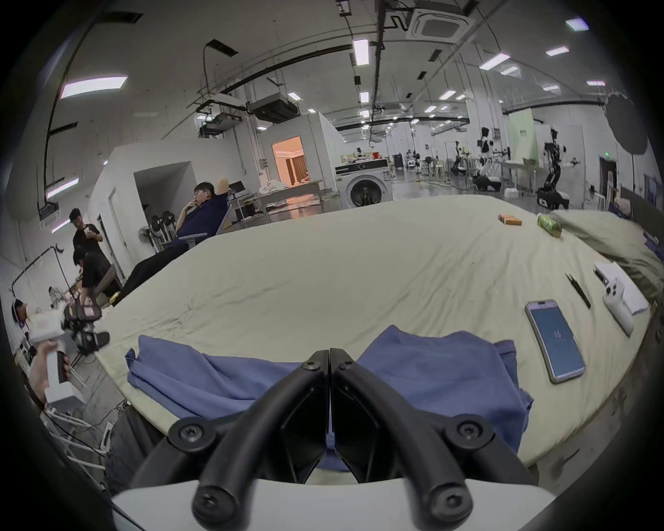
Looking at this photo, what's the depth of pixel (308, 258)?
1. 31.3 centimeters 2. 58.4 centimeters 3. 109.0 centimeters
2. 58.4 centimeters

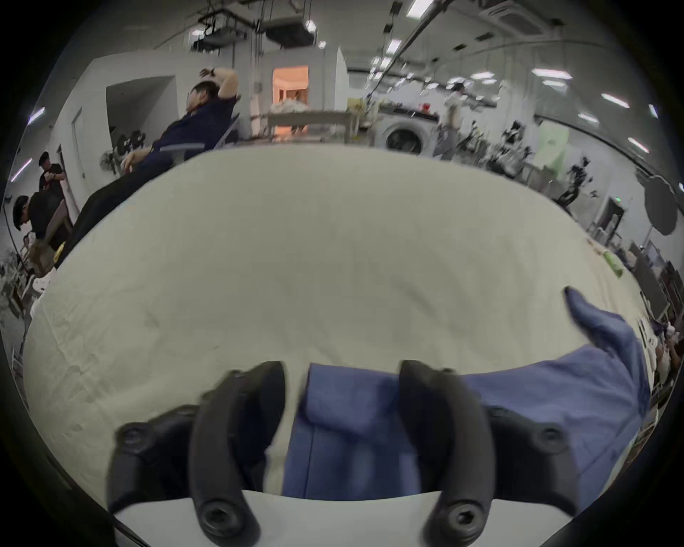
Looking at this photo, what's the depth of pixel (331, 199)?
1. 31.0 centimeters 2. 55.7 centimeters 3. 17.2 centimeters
1. 31.0 centimeters

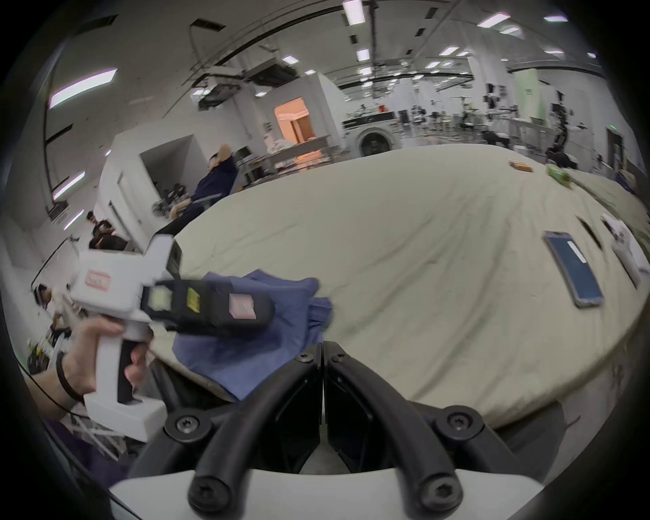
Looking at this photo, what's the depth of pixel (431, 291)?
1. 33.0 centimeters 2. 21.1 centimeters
2. 21.1 centimeters

